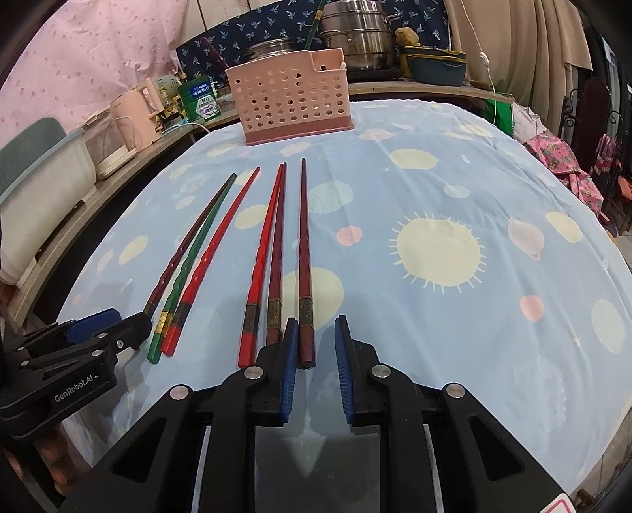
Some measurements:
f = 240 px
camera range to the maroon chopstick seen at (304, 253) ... 163 millimeters
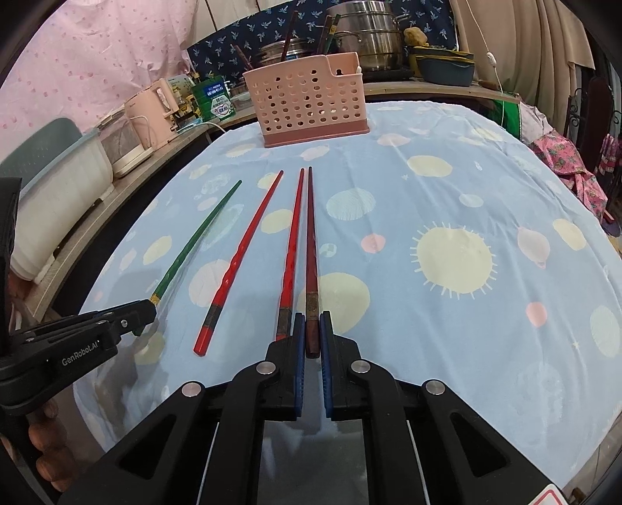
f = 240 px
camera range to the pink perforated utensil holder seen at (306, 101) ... 316 millimeters
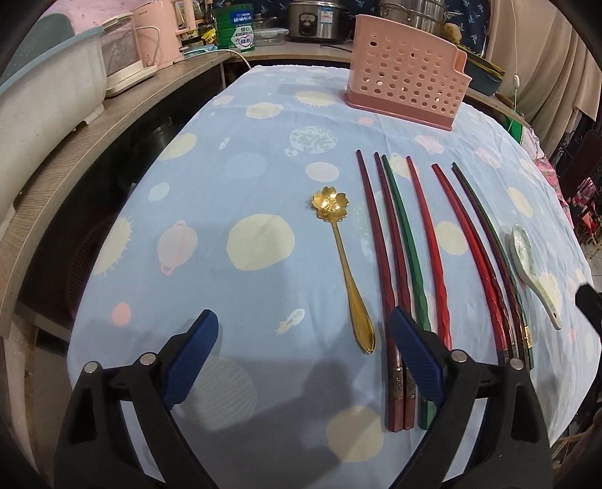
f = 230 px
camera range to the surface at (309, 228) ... 163 millimeters
